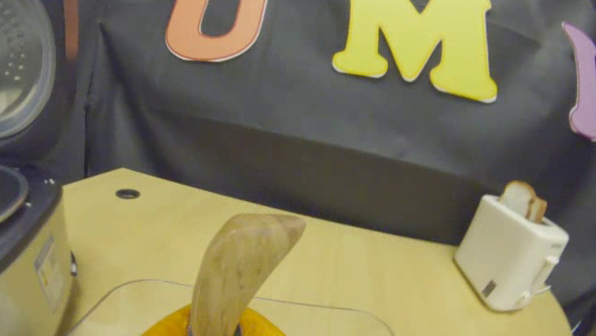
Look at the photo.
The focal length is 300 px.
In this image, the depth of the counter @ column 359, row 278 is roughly 420 millimeters.
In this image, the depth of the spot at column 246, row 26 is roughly 690 millimeters.
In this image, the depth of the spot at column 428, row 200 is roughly 609 millimeters.
